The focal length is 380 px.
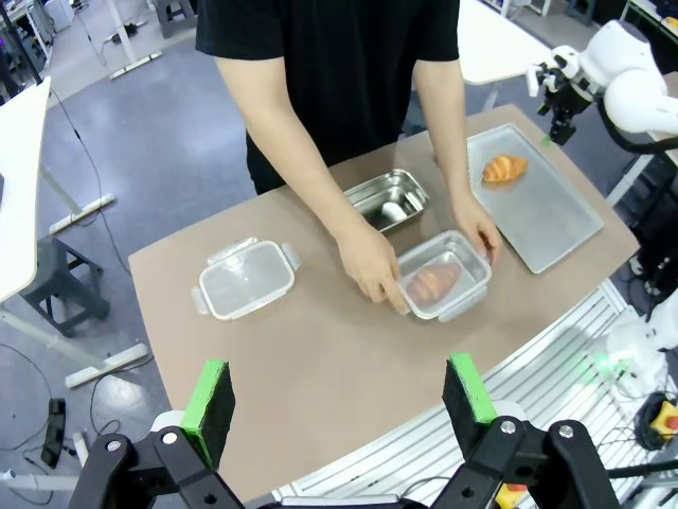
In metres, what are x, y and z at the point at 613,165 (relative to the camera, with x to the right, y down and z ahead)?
(1.966, -0.673, 2.196)

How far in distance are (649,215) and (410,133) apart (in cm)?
170.5

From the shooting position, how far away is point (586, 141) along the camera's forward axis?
2294 millimetres

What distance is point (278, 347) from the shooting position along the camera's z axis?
0.721 meters

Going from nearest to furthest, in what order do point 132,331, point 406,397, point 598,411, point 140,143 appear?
point 406,397, point 598,411, point 132,331, point 140,143

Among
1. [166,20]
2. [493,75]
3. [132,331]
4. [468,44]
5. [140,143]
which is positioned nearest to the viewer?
[493,75]

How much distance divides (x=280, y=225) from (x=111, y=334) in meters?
1.353

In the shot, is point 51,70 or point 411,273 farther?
point 51,70

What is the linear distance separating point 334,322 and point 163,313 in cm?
36.1

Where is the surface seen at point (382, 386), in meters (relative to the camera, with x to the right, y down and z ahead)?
(0.082, 0.234, 0.686)

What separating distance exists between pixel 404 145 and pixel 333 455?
0.758 meters

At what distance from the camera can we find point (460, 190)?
746 mm

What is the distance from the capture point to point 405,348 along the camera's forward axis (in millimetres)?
721

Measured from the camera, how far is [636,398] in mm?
751

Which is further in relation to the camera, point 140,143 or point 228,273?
point 140,143

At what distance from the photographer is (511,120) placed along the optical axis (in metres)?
1.045

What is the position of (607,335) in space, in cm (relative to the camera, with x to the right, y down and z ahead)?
(72.1, 20.2, 84.2)

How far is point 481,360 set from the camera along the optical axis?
70.7 centimetres

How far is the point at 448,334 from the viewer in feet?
2.406

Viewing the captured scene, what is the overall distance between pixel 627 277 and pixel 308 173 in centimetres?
209.0

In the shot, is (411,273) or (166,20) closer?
(411,273)

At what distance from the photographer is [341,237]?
66.9 cm

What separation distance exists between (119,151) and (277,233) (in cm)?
203.3
